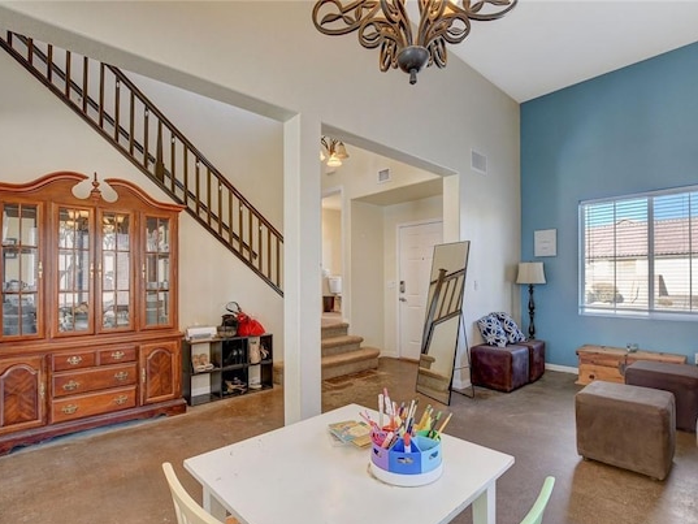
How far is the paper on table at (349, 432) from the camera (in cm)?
161.1
